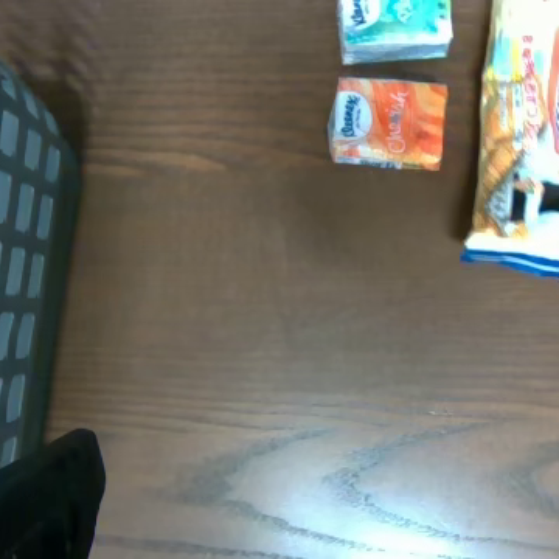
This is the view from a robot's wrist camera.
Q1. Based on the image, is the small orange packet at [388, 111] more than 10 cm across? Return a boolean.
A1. False

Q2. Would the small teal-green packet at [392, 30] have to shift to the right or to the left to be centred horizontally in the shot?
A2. Left.

